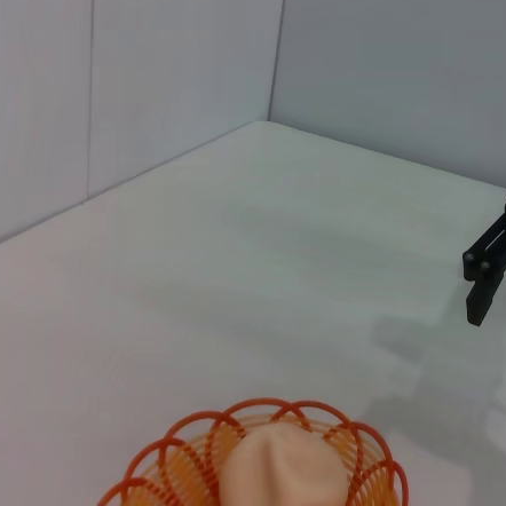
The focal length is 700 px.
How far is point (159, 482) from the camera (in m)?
0.33
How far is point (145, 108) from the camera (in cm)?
68.6
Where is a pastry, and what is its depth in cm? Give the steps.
Location: (282, 472)
Edges: (227, 464), (342, 464)
Span in pixels = 342 - 227 = 115 px
True span: about 5.5 cm
Depth = focal length * true span / span in pixels = 700 * 5.5 / 115 = 33.5 cm
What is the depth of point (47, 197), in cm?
59.4
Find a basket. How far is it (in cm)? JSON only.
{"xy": [259, 460], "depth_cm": 32.3}
